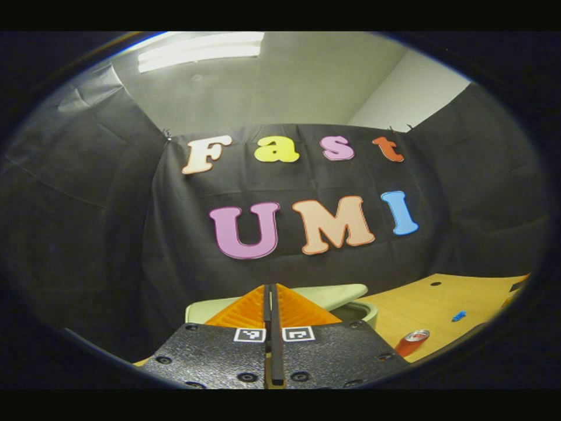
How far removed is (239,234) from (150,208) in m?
0.535

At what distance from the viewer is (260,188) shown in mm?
912

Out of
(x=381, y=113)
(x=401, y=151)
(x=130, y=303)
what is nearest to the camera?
(x=130, y=303)

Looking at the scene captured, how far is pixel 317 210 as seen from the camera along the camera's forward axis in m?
0.867

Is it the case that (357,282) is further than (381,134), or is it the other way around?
(381,134)

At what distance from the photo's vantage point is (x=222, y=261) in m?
0.765

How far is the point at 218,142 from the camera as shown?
1042 millimetres

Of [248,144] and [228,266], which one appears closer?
[228,266]

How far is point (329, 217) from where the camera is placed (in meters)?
0.851

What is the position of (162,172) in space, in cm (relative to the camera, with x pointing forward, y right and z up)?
(90.2, -69.0, 25.7)

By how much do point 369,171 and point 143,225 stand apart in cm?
129.4

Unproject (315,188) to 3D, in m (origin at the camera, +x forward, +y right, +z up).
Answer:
(0.931, 0.183, 0.128)

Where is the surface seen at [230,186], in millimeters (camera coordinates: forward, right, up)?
(912, -256, 142)

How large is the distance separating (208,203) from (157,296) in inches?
24.21

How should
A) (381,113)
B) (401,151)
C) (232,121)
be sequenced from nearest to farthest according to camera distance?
(401,151), (381,113), (232,121)

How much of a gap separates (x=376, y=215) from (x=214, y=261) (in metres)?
0.830

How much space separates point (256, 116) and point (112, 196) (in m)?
2.418

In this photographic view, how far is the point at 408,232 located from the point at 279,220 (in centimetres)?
69.2

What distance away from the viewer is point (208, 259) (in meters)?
0.763

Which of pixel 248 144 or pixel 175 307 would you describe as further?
pixel 248 144

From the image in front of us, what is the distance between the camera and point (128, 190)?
0.666m

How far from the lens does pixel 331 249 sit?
79.7cm

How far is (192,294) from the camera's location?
69.8 centimetres
